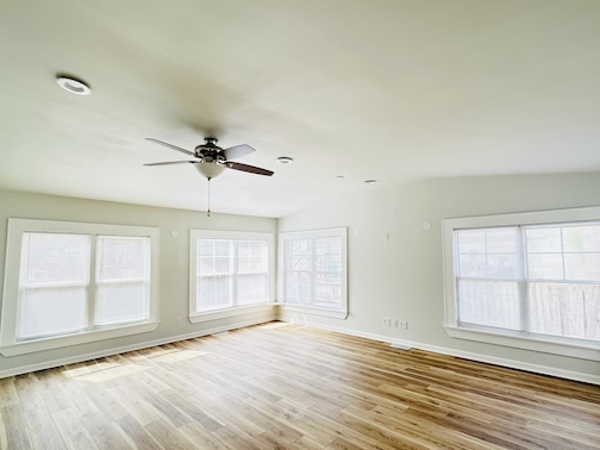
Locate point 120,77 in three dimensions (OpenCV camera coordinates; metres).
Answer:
(-1.11, -0.92, 2.07)

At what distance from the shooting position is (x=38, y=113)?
8.41 ft

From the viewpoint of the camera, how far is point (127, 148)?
3.30 m

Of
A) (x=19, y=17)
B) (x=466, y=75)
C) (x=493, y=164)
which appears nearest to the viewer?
(x=19, y=17)

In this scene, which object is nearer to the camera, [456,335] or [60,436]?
[60,436]

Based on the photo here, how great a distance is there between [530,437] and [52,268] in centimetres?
602

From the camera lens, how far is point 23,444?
2.67 m

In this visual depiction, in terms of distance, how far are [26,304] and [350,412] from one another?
453cm

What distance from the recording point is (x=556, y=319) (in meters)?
3.63

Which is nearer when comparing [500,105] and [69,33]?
[69,33]

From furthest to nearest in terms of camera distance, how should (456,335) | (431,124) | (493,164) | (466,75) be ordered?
(456,335)
(493,164)
(431,124)
(466,75)

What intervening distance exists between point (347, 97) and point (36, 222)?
467 centimetres

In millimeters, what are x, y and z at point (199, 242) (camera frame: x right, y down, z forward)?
(-1936, 355, 6216)

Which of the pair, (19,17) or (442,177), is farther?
(442,177)

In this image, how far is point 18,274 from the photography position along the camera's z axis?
438 cm

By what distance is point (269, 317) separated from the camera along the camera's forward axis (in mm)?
7166

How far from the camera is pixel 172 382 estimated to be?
3831 millimetres

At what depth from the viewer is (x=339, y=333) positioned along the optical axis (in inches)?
230

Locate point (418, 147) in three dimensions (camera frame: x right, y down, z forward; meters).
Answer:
(1.26, -0.81, 3.21)

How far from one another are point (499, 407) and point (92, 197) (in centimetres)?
594

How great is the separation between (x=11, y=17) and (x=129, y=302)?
461 cm

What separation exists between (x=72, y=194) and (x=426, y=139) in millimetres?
4915

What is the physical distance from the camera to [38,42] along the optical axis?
5.73 ft
